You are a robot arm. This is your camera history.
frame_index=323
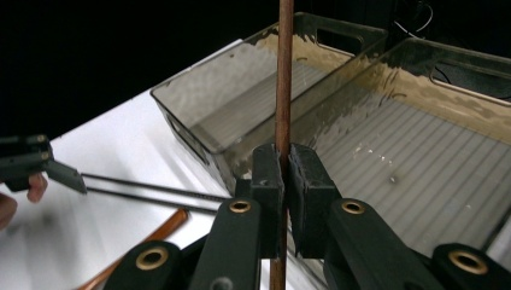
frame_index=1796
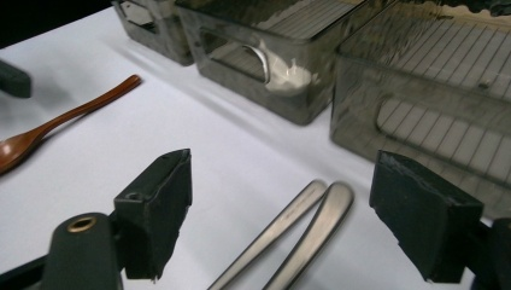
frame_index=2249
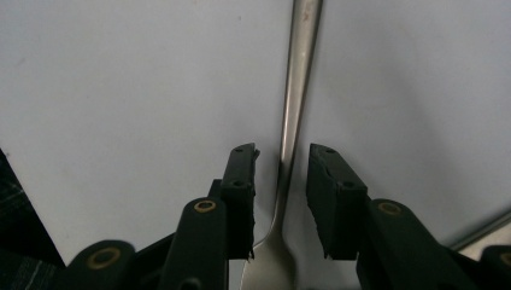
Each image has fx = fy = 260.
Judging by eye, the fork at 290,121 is 4.5 inches from the camera.
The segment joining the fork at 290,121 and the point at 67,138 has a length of 4.1 inches.
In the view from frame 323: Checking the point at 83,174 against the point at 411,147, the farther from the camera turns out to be the point at 83,174.
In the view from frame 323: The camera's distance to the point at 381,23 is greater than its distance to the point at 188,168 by 30.6 inches.
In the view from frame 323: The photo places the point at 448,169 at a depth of 10.0 inches.
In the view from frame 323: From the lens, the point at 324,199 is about 2.9 inches away.
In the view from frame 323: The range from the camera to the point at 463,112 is 11.2 inches.
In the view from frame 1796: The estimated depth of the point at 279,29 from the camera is 13.4 inches.
